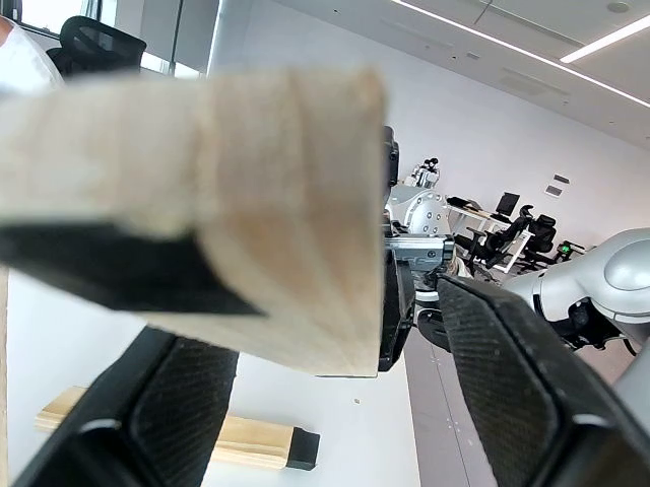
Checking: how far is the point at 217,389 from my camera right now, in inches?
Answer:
Maybe 3.0 inches.
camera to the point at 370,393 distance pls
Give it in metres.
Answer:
I'd estimate 0.428 metres.
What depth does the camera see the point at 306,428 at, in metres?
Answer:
I'd say 0.344 metres.
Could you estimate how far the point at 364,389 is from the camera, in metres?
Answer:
That's 0.430 metres.
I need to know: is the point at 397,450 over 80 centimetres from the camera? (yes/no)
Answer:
No
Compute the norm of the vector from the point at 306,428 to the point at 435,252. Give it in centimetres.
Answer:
Looks like 29.3 centimetres.
